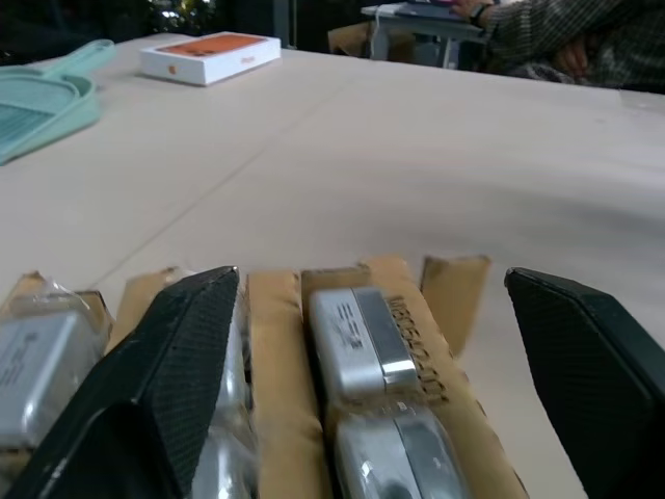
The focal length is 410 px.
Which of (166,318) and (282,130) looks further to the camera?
(282,130)

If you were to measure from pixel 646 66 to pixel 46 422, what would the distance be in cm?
102.6

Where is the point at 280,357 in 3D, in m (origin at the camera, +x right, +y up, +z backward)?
(-0.016, -0.032, -0.125)

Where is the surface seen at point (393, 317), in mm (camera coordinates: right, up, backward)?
(19, -21, -127)

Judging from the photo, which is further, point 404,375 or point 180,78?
point 180,78

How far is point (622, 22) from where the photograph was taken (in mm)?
791

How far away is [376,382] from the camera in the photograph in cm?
11.0

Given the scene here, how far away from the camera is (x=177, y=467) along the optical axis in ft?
0.21

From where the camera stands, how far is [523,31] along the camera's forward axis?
2.839 feet

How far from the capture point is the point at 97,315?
5.38 inches

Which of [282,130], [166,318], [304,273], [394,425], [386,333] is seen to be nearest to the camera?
[166,318]

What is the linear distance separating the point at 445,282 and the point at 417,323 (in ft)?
0.08

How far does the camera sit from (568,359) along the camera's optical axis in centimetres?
7.5

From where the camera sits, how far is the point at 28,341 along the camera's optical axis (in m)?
0.12

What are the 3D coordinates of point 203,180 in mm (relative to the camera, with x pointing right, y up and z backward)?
(-94, 51, -297)

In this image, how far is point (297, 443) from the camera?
4.05 inches

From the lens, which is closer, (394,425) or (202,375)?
(202,375)

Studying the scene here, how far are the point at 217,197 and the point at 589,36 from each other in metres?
0.90

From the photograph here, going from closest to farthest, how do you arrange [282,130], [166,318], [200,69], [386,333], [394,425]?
[166,318] < [394,425] < [386,333] < [282,130] < [200,69]

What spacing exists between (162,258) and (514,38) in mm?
942

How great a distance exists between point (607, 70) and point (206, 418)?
100.4cm

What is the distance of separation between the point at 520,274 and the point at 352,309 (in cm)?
5.3

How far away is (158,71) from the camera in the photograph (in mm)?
494
